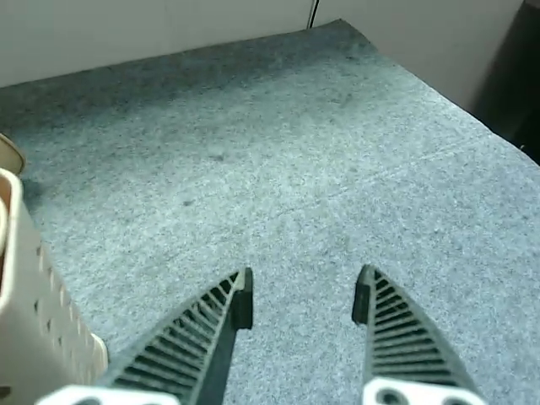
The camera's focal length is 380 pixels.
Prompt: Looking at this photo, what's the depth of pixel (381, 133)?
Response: 0.44 meters

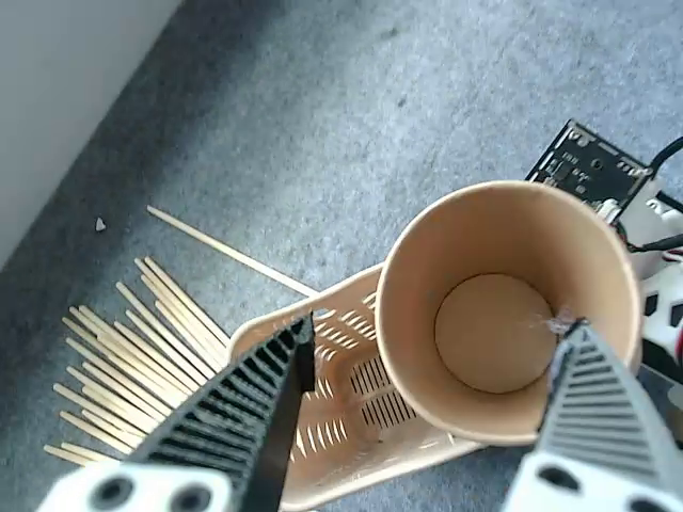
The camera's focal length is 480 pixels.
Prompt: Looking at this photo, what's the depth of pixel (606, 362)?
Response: 0.10 meters

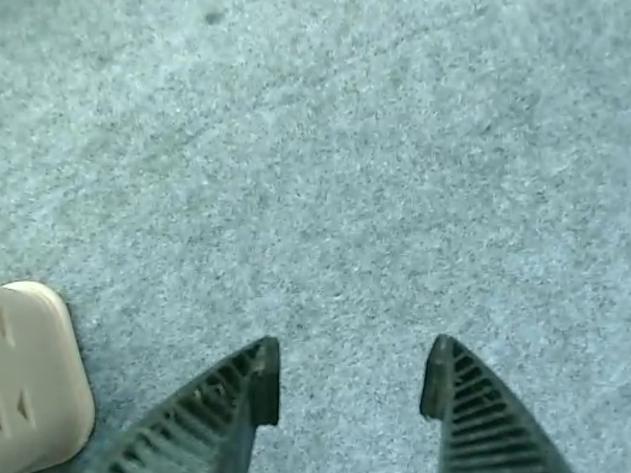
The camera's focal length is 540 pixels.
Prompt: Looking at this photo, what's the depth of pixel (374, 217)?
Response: 0.23 meters

